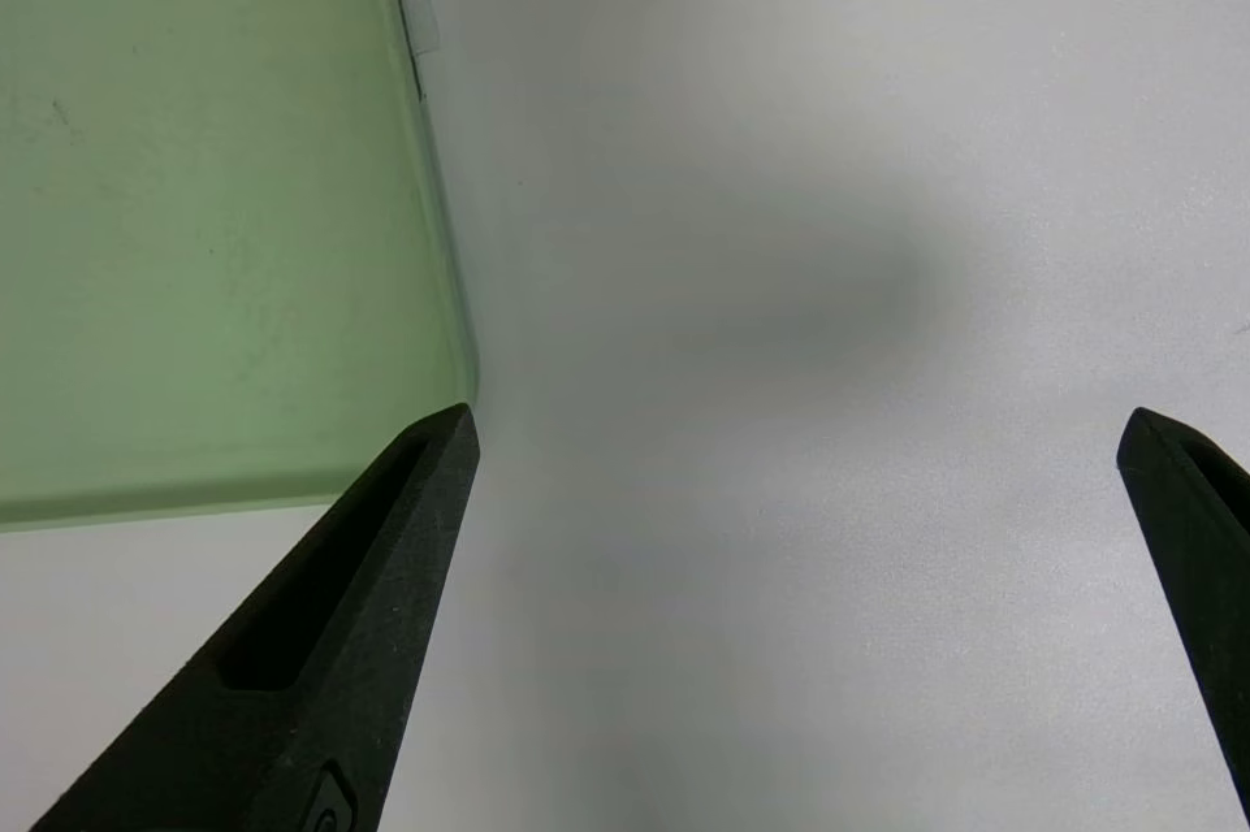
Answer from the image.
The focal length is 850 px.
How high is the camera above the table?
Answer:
approximately 216 millimeters
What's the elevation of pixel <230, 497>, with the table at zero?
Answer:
approximately 0 millimeters
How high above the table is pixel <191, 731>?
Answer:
approximately 165 millimeters
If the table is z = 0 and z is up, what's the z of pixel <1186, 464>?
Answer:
approximately 109 millimeters
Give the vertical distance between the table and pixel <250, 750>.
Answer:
approximately 165 millimeters
